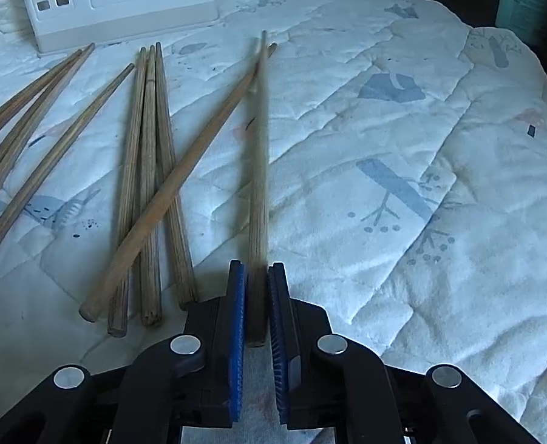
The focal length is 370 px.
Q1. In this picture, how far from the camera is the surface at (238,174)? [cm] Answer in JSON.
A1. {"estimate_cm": 17}

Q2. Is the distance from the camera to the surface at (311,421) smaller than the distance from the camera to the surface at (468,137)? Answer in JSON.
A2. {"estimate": true}

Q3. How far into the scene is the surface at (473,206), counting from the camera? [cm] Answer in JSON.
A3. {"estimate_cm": 15}

